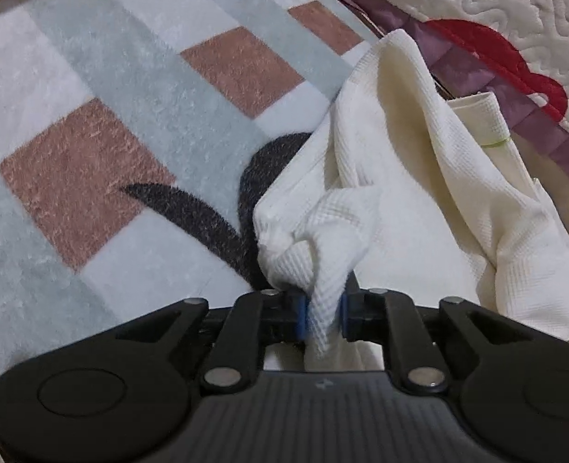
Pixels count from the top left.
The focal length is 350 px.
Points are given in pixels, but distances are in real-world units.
range the spot at pixel <165, 210> to the spot at pixel <87, 112>: 7 cm.
the spot at pixel <535, 170> camera distance: 35 cm.
the spot at pixel <87, 112> camera depth: 16 cm.
foreground pick, the spot at pixel <165, 210> vs the spot at pixel <236, 168>: The spot at pixel <165, 210>.
Distance (the spot at pixel <236, 168>, the spot at pixel <248, 379>): 14 cm.
